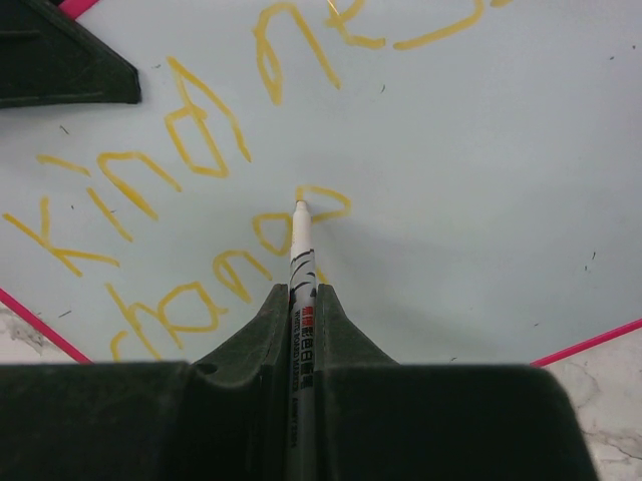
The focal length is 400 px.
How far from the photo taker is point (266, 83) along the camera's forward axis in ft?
0.51

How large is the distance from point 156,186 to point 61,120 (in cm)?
4.5

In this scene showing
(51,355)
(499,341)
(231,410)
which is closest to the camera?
(231,410)

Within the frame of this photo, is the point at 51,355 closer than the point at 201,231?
No

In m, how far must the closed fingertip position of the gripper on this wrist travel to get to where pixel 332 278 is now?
0.06

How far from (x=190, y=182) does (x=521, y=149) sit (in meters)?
0.15

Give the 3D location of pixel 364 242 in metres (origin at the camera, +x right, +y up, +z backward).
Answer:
(0.020, 0.000, -0.192)

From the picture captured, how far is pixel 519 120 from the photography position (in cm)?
16.4

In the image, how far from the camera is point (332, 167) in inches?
6.83

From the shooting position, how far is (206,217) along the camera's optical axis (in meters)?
0.18

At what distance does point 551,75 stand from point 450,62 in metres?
0.04

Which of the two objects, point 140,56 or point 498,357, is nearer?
point 140,56

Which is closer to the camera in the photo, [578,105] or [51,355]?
[578,105]

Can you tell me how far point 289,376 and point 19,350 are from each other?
17.17 inches

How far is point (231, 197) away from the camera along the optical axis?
180mm

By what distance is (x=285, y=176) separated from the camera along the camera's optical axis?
0.574ft

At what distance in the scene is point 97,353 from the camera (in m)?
0.23

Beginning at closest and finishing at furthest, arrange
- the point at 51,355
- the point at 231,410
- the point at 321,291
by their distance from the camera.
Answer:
the point at 231,410, the point at 321,291, the point at 51,355

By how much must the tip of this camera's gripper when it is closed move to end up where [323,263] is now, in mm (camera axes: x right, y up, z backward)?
(6, 9, -49)

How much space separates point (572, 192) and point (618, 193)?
0.02 metres

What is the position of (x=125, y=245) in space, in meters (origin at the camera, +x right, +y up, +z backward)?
(-0.096, -0.001, -0.191)

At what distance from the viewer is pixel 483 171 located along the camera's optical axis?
0.17 meters

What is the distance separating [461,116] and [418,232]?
0.06 meters

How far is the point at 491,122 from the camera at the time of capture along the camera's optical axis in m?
0.16

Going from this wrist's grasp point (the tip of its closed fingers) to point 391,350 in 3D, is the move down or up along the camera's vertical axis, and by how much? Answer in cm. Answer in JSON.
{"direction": "down", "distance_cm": 4.3}

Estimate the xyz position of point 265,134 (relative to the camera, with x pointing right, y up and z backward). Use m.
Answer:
(-0.025, 0.046, -0.166)

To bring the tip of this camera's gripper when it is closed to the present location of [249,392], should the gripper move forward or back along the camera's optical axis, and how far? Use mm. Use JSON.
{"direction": "back", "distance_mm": 86}
